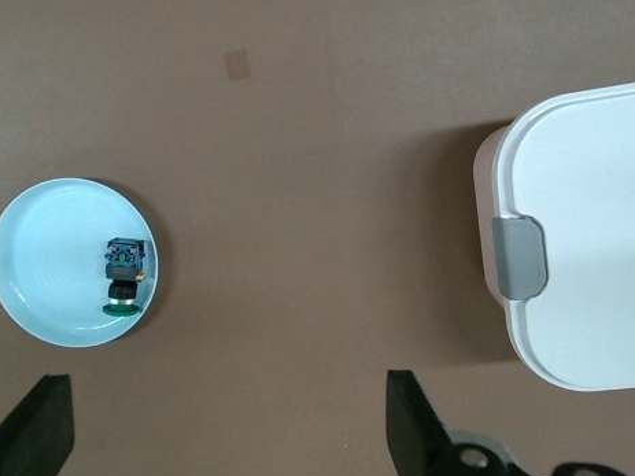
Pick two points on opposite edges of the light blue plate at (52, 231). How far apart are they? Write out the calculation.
Actual size ≈ 18.3 cm
Edge pixels: (73, 179), (73, 346)
Apparent size = 346 − 179 = 167 px
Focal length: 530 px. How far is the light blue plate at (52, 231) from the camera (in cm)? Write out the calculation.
Distance = focal length × actual size / apparent size = 530 × 18.3 / 167 = 58.1 cm
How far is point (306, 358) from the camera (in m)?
0.580
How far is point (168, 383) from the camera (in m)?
0.592
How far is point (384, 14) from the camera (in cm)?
54.4
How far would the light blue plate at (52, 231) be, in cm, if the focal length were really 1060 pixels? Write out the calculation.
Distance = focal length × actual size / apparent size = 1060 × 18.3 / 167 = 116.2 cm
